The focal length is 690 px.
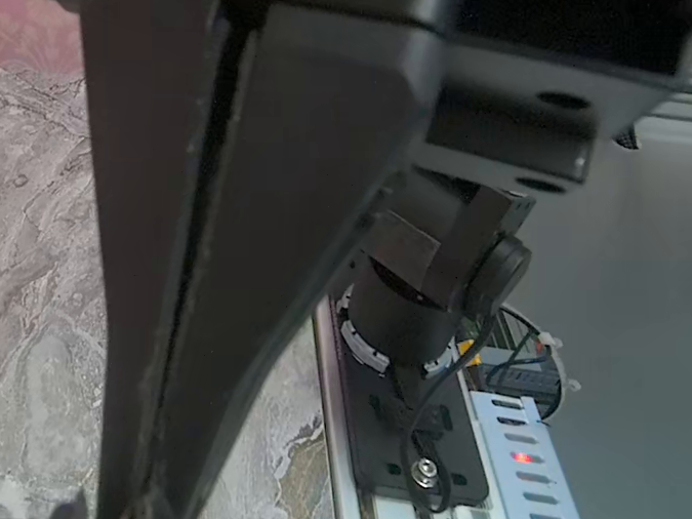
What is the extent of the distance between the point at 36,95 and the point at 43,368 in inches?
10.86

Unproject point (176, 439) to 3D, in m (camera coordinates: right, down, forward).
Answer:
(-0.024, 0.023, 0.098)

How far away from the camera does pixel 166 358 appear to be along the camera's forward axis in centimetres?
9.7

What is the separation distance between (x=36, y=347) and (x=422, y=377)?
0.24 m

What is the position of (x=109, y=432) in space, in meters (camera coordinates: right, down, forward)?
(-0.033, 0.023, 0.097)

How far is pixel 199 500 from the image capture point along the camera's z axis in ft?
0.34

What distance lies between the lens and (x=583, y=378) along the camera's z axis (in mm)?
533

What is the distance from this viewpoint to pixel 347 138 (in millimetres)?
86

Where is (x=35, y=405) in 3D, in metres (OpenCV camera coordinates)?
(-0.180, 0.083, 0.390)

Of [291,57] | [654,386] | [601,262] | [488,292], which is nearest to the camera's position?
[291,57]

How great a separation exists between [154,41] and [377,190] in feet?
0.11

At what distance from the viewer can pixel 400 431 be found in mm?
450

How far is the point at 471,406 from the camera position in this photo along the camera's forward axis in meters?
0.49

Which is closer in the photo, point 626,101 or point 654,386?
point 626,101

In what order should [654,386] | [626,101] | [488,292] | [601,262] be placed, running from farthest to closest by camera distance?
[601,262], [654,386], [488,292], [626,101]

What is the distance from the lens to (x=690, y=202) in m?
0.70

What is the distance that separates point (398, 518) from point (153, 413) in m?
0.35

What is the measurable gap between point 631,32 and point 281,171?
0.05 m

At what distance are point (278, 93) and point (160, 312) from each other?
0.104 ft

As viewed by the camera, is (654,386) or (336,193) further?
(654,386)

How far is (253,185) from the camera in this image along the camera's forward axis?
88 millimetres

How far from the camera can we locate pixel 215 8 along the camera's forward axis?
0.08 meters
